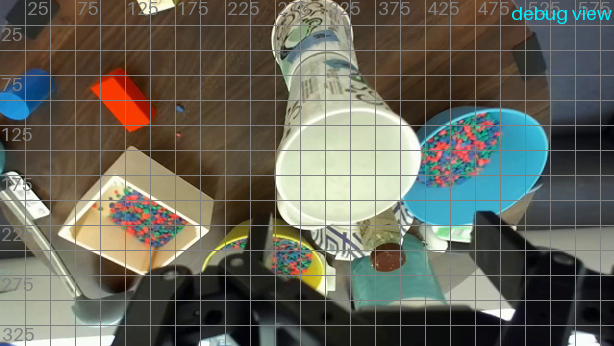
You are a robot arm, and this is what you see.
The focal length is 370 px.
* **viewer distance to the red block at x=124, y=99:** 16 in
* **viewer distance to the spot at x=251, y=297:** 4 in
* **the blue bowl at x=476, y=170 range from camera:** 21 in
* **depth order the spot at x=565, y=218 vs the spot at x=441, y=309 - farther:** the spot at x=565, y=218
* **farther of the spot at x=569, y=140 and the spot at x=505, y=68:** the spot at x=569, y=140
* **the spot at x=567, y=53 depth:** 47 in
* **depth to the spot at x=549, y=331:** 3 in
